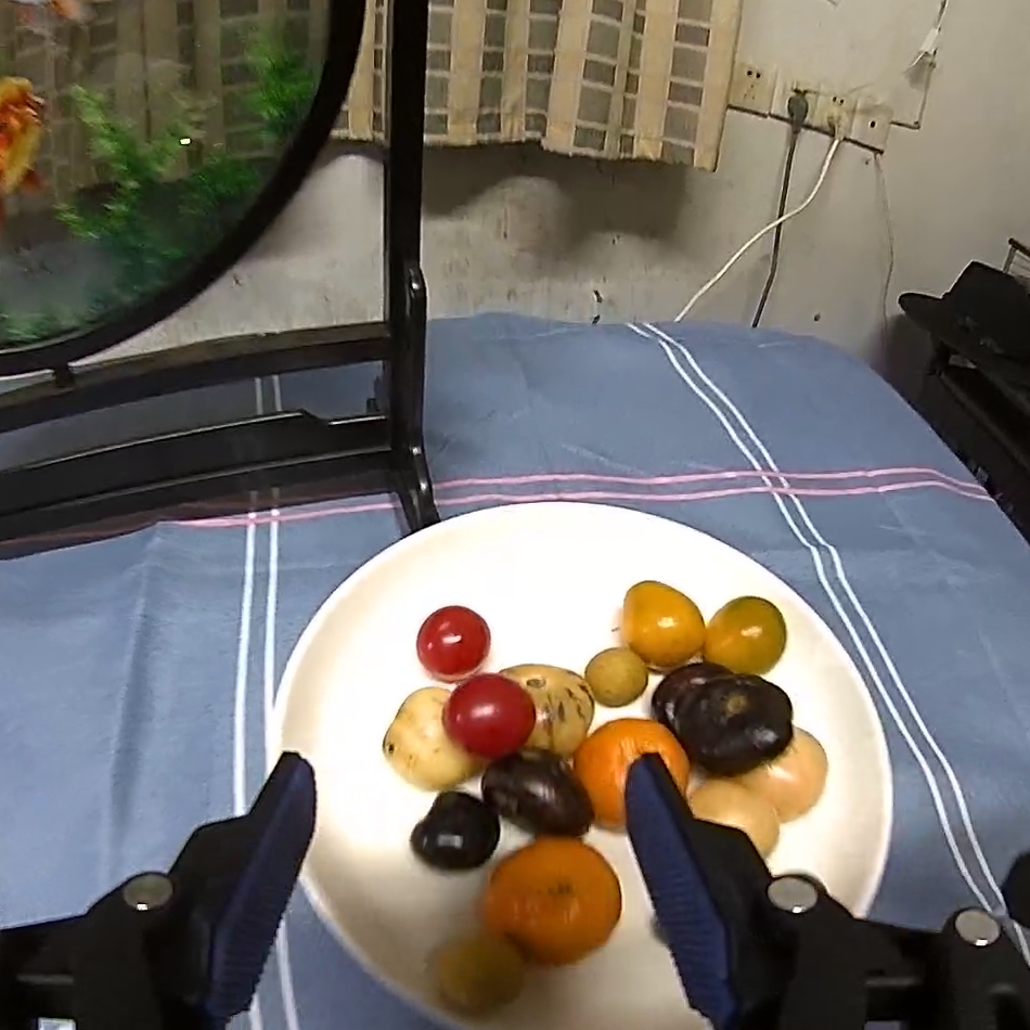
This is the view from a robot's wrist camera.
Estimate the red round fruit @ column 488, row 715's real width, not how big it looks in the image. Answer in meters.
0.030m
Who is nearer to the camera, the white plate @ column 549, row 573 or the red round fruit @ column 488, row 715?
the red round fruit
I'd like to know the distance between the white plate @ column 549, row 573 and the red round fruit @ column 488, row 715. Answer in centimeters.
12.1cm
